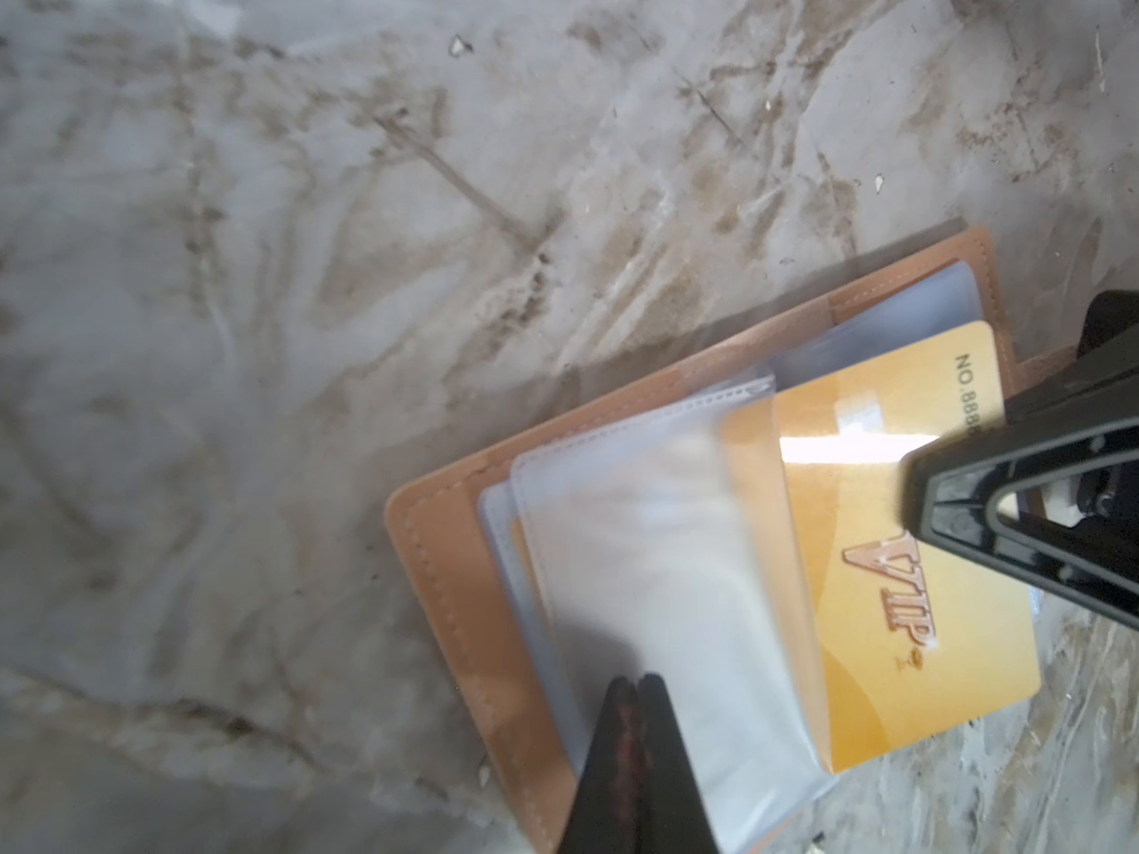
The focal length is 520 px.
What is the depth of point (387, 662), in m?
0.090
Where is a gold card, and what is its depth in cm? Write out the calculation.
Pixel: (924, 627)
Opposite edges: (880, 356), (941, 732)
Size in the image = √((941 - 880)² + (732 - 356)²) = 381 px
Physical size ≈ 7.7 cm
Depth = focal length × physical size / size in the image = 520 × 7.7 / 381 = 10.5 cm
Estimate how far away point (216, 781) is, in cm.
8.1
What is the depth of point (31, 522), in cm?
7.2
